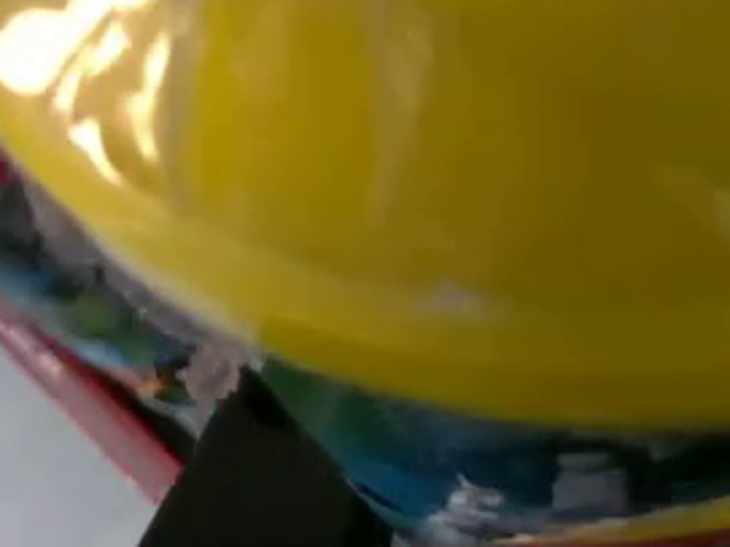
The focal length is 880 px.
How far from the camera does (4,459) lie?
4.664ft

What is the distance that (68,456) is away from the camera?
1.393m

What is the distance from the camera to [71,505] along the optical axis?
1368 mm

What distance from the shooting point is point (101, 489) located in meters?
1.364

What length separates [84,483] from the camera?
1.374 meters
